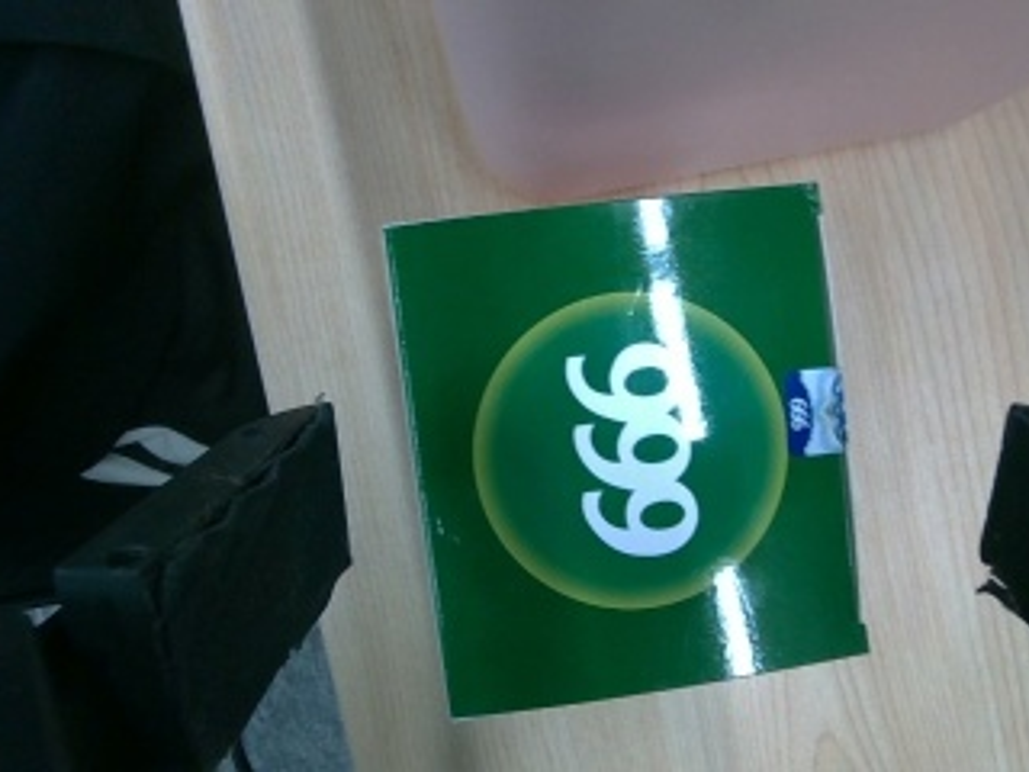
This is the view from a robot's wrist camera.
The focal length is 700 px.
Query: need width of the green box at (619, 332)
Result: 0.075 metres.
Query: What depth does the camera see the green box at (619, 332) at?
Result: 0.121 metres.
